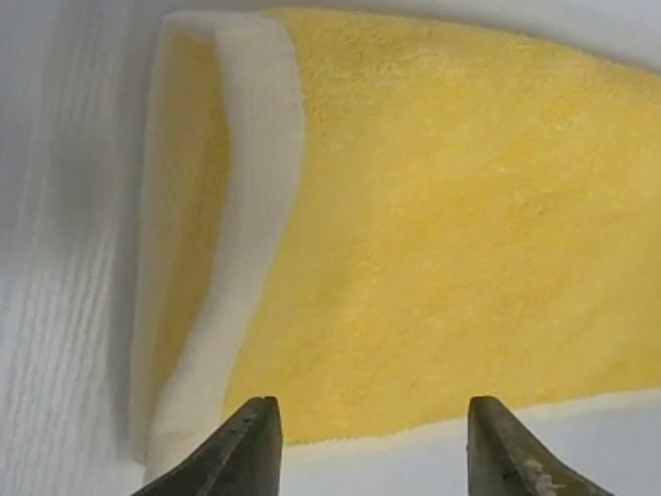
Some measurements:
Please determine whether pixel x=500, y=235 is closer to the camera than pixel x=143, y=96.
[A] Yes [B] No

B

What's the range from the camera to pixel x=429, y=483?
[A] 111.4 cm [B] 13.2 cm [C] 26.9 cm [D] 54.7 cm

C

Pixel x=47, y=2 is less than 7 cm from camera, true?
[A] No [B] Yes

A

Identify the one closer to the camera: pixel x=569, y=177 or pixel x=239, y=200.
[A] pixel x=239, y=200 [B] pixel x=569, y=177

A

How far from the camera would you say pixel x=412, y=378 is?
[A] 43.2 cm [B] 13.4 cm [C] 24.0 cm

C

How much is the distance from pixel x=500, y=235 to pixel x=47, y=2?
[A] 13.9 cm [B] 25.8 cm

A

